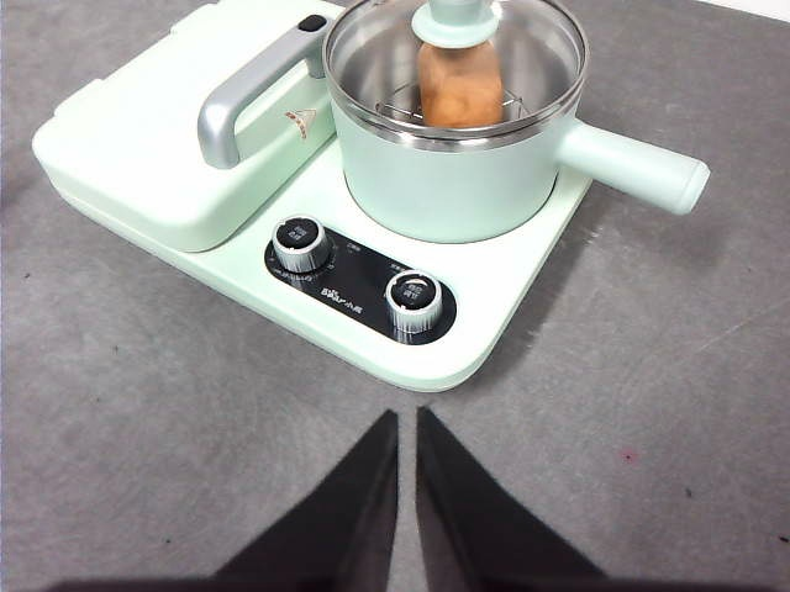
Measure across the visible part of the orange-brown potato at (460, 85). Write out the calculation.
Physical size ≈ 5.0 cm
Endpoints: (420, 86), (502, 84)
Size in the image = √((502 − 420)² + (86 − 84)²) = 82 px
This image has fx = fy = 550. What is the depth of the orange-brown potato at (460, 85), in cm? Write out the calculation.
Depth = focal length × physical size / size in the image = 550 × 5.0 / 82 = 33.5 cm
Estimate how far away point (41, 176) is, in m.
0.497
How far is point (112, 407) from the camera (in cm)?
37.0
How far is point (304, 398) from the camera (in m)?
0.369
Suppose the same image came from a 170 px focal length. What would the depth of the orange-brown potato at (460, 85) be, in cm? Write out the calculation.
Depth = focal length × physical size / size in the image = 170 × 5.0 / 82 = 10.4 cm
